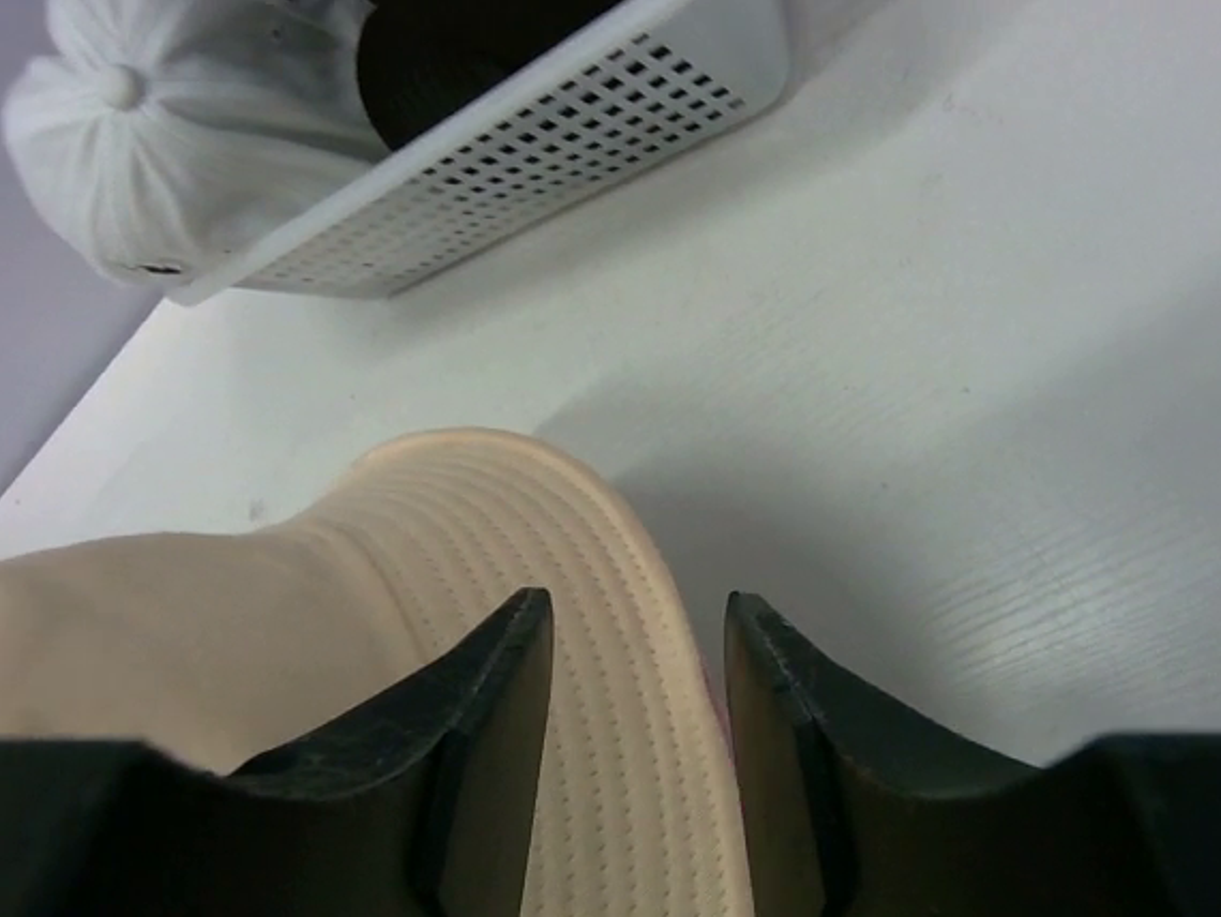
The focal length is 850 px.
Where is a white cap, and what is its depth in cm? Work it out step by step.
Pixel: (193, 116)
Endpoints: (5, 131), (373, 131)
Span in the image = 373 - 5 = 368 px
True span ≈ 15.1 cm
Distance = focal length * true span / span in the image = 850 * 15.1 / 368 = 34.9 cm
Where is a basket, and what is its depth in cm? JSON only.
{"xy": [688, 58], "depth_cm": 29.2}
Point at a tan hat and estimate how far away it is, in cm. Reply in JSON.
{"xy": [217, 648], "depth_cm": 16.4}
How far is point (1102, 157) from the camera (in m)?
0.264
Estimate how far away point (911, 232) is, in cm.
29.9
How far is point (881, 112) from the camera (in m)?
0.316
